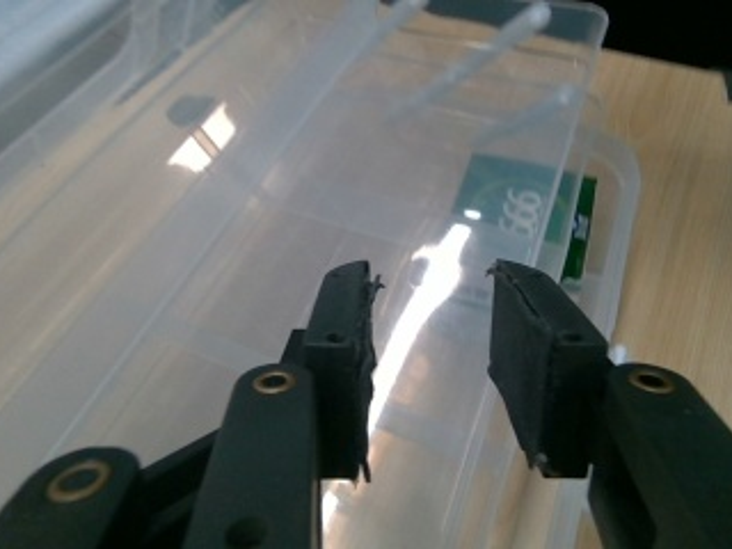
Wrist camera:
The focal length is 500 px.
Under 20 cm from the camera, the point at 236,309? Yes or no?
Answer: No.
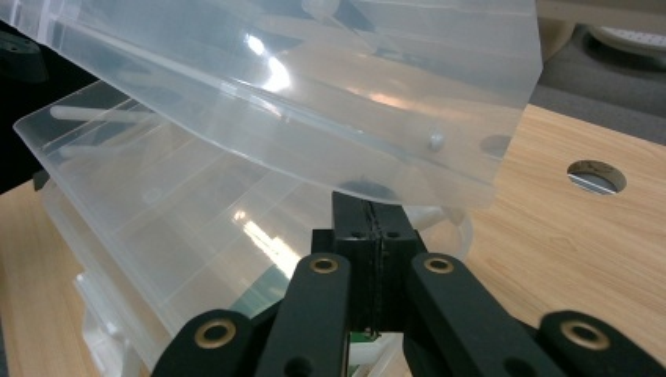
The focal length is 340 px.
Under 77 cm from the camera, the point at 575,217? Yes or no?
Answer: Yes.
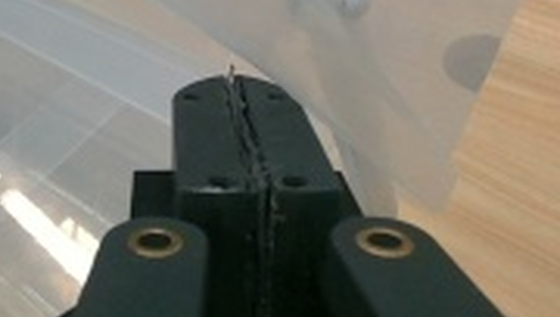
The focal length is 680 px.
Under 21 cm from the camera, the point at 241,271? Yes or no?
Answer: Yes.
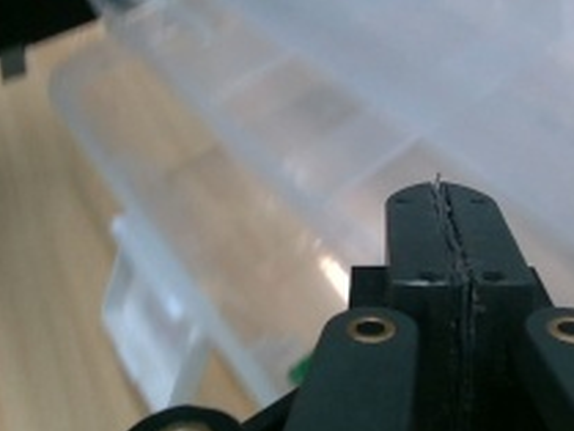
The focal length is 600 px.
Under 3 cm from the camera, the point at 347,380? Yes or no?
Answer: No.
